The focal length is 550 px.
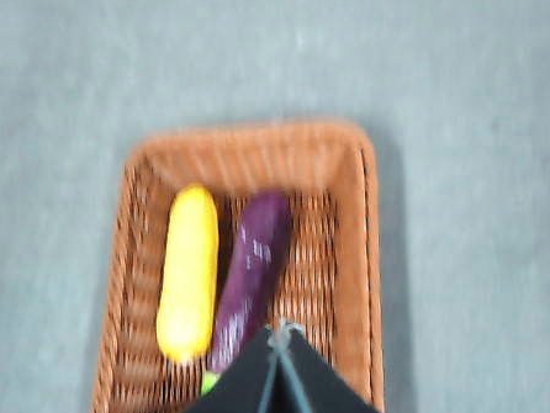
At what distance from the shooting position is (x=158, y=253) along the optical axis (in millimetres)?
435

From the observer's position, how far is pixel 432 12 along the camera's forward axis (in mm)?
516

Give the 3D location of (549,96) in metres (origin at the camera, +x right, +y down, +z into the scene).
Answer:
(0.229, -0.091, 0.466)

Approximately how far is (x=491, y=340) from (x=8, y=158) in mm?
452

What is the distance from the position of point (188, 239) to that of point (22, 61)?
0.297 metres

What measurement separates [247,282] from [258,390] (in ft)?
0.993

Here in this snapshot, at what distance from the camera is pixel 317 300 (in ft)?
1.401

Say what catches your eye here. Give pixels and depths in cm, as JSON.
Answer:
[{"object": "yellow vegetable", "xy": [186, 275], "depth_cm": 40.5}, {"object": "purple vegetable", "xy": [248, 278], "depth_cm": 39.6}]

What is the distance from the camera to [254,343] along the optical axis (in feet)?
0.374

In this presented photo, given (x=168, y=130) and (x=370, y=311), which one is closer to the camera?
(x=370, y=311)

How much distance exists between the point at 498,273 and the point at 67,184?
37.7cm

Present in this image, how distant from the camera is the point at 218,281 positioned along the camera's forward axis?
436 mm

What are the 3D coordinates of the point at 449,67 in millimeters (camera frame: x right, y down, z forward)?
(153, -122, 492)

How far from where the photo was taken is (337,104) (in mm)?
497

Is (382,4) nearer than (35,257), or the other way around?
(35,257)

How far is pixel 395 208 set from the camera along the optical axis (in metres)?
0.452

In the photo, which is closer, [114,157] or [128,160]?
[128,160]

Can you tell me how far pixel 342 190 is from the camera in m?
0.433
